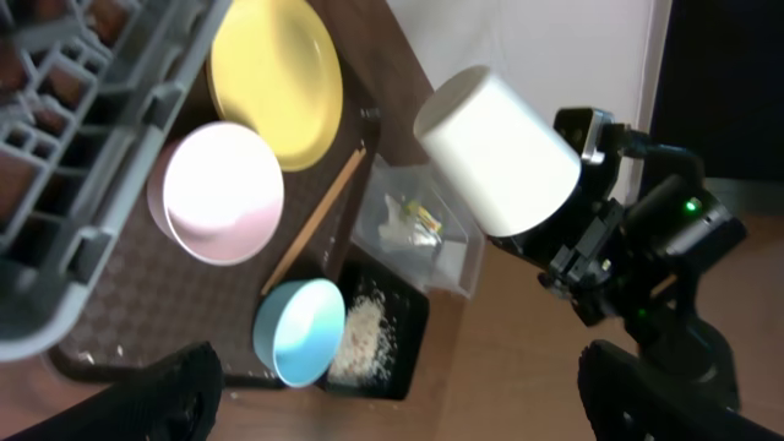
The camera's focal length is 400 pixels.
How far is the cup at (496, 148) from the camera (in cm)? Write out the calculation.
True size ≈ 10.2 cm
Edges: (445, 82), (549, 217)
Size in the image = sqrt((549 - 445)^2 + (217 - 82)^2) = 170 px
Depth = focal length * true size / size in the image = 400 * 10.2 / 170 = 24.0 cm
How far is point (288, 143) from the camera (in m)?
0.45
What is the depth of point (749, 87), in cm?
62.3
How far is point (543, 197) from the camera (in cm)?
23.6
